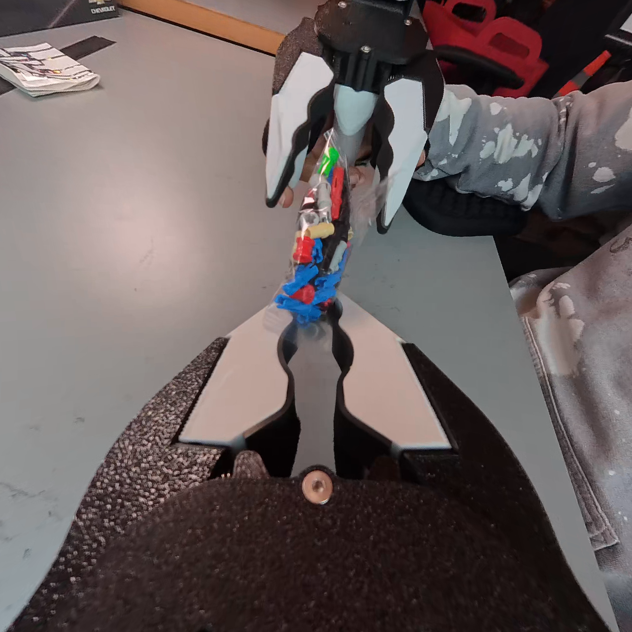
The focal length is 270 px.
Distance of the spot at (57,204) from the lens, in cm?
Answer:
22.5 cm.
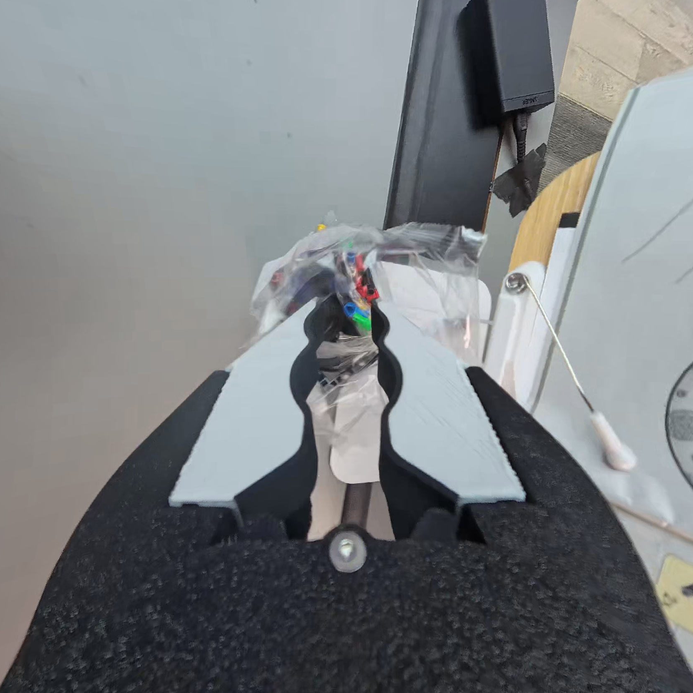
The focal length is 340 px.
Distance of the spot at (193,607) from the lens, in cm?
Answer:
4.7 cm.
